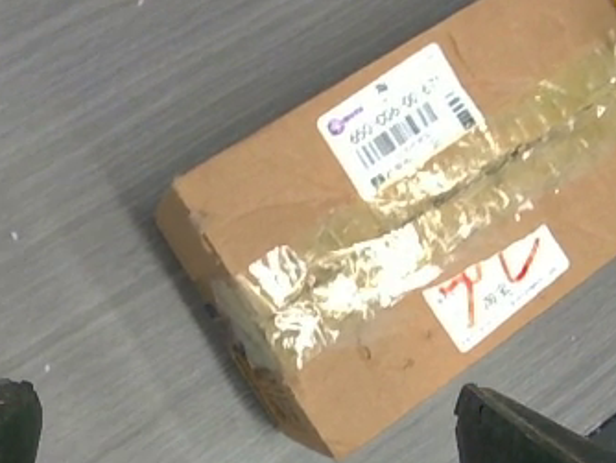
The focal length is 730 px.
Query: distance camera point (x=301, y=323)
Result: Close to 32.3 cm.
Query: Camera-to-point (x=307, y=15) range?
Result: Roughly 44.9 cm from the viewpoint.
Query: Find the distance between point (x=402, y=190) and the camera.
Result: The camera is 34.8 cm from point (x=402, y=190).
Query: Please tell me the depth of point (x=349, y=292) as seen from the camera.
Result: Roughly 33.3 cm from the viewpoint.
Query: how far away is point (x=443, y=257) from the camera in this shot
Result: The depth is 34.9 cm.
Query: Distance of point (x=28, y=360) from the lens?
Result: Somewhere near 37.3 cm.
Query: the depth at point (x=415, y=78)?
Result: 35.8 cm from the camera.
